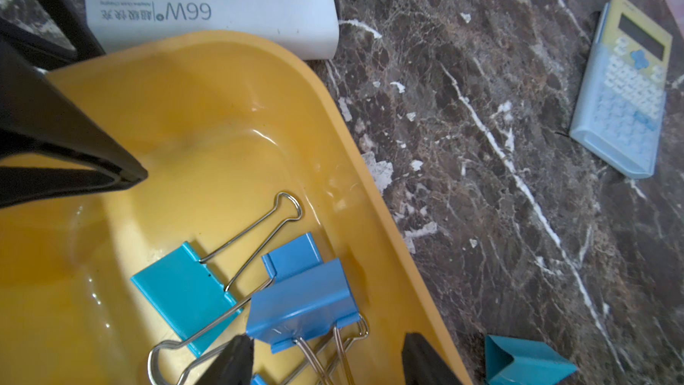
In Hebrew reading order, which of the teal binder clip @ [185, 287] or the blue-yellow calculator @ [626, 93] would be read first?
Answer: the blue-yellow calculator
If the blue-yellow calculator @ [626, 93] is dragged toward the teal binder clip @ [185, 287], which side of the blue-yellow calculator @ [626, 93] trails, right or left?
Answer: right
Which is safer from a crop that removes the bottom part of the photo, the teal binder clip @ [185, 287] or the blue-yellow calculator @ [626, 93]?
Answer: the blue-yellow calculator
